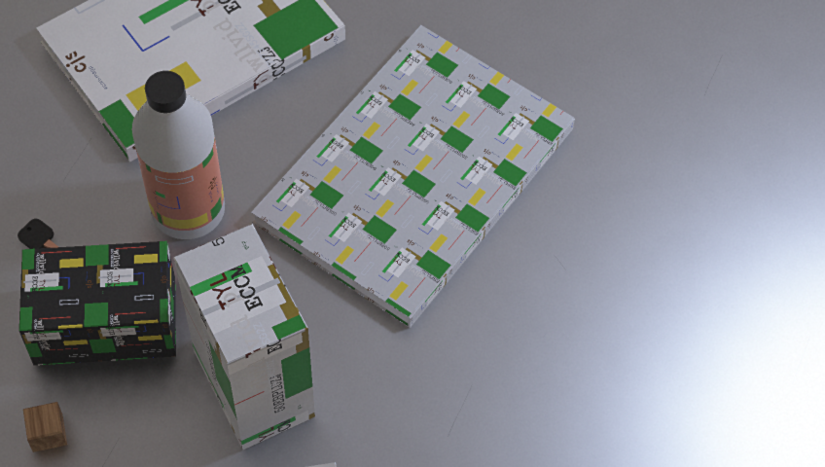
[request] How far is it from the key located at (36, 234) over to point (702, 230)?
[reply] ~0.56 m
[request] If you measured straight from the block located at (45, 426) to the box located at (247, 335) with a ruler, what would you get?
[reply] I'd say 0.21 m.
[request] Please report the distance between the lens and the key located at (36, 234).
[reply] Estimated at 1.40 m.
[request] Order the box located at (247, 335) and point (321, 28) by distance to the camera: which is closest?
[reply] It looks like the box located at (247, 335) is nearer.
